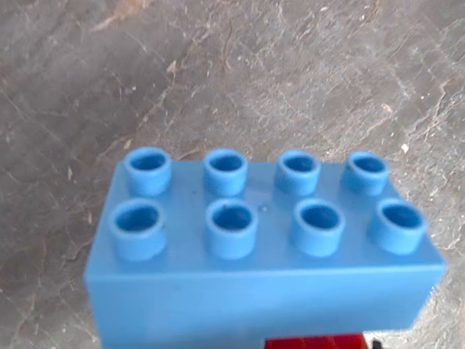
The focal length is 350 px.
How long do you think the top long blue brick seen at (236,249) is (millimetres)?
It's 64 mm long.
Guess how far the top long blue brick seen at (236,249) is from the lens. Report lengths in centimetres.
I'd estimate 6.2 cm.
